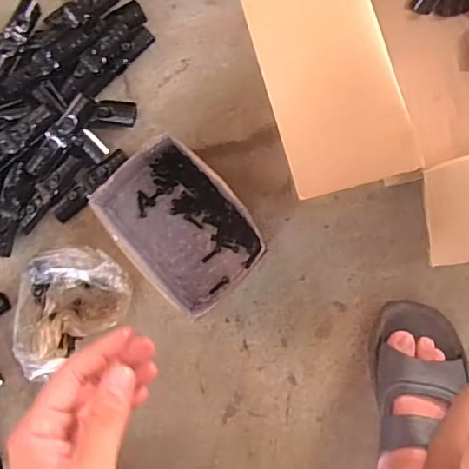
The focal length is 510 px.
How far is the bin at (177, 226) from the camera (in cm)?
64.8
